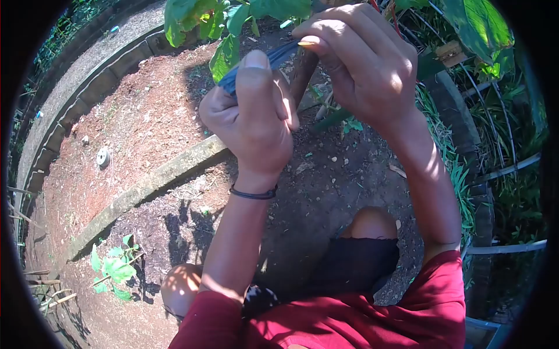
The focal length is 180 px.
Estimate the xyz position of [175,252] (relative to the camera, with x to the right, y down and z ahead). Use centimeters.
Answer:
(-43.1, 29.5, 58.6)

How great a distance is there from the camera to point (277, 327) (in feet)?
0.736

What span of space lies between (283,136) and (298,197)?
0.640 metres

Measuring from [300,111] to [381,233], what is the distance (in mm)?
597

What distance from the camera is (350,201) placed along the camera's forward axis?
2.599ft

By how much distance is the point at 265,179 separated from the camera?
0.166 m

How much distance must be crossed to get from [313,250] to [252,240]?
58.6 centimetres

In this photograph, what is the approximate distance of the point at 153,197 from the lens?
1.918 feet

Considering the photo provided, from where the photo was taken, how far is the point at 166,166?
0.577 m

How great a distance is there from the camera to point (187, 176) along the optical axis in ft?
2.123

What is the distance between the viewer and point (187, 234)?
0.628m

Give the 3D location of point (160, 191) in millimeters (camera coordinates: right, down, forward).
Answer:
(-489, 50, 597)

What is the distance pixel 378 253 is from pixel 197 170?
67.1cm

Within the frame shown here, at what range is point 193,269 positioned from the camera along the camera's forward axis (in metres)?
0.295

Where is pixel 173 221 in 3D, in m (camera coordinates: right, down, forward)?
(-0.440, 0.171, 0.610)

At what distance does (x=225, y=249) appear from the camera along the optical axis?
0.211 m
